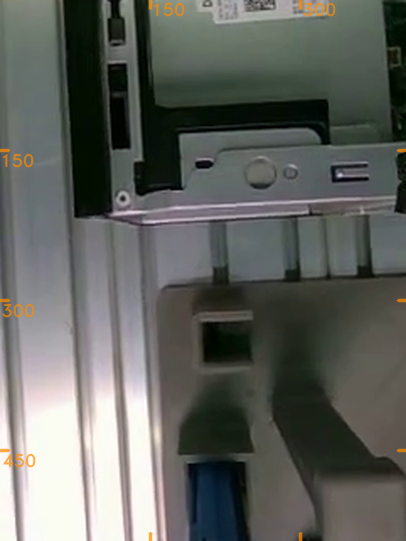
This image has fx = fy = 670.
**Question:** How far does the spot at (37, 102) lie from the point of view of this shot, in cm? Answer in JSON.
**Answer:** {"result_cm": 36.7}

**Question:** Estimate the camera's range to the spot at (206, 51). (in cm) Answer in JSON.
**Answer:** {"result_cm": 21.1}

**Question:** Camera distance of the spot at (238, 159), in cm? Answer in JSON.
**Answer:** {"result_cm": 19.9}

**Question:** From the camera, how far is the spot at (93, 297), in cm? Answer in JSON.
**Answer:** {"result_cm": 37.4}

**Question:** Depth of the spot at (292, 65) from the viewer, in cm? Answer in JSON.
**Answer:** {"result_cm": 21.2}

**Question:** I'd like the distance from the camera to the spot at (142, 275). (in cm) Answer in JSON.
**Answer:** {"result_cm": 37.4}

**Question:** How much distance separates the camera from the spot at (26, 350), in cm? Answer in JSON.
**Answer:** {"result_cm": 37.5}

